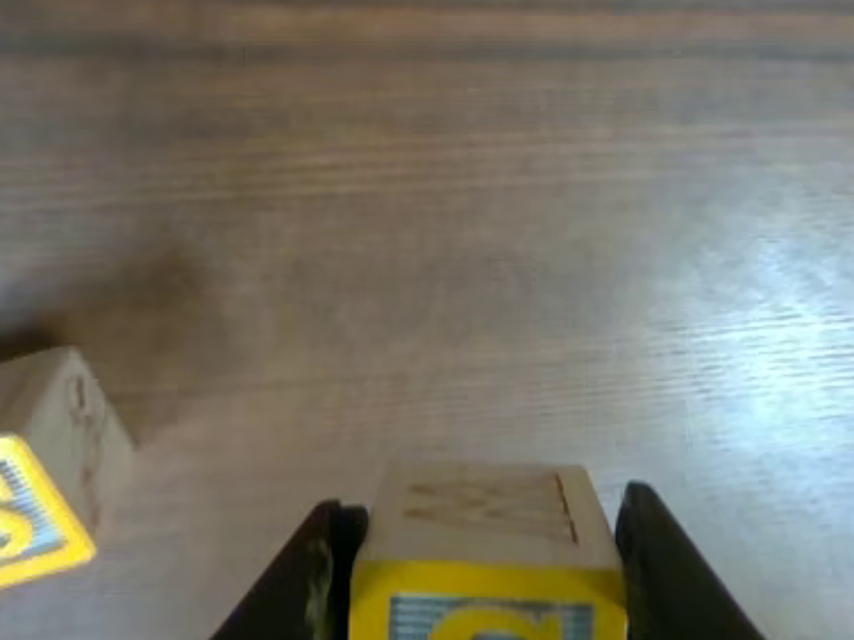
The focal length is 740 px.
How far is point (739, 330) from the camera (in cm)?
17.6
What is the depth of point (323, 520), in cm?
8.5
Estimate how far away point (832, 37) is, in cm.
14.8
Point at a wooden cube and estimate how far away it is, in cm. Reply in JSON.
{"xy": [491, 573], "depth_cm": 7.5}
